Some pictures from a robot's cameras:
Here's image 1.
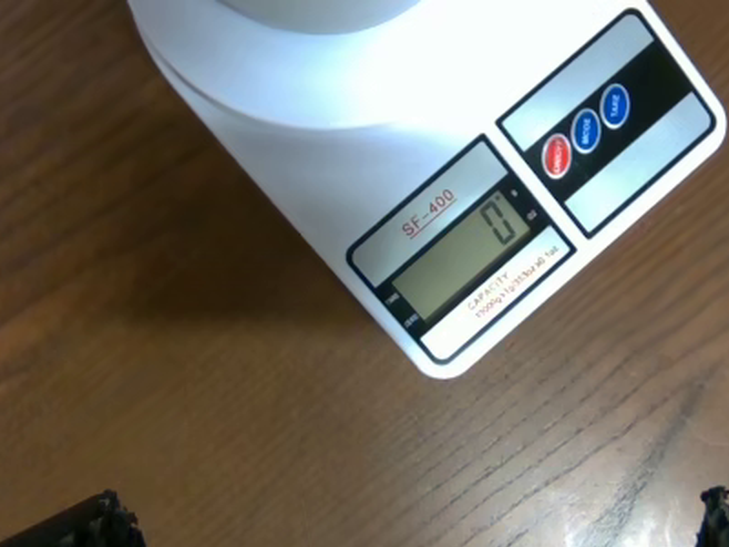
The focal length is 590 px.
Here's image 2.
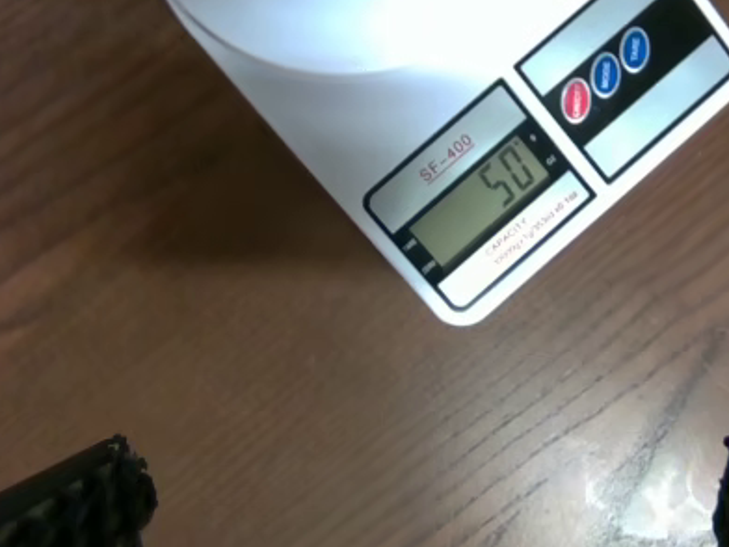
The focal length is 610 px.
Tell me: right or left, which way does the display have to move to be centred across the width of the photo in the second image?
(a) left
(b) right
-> (a) left
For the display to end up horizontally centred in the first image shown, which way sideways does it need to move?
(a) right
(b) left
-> (b) left
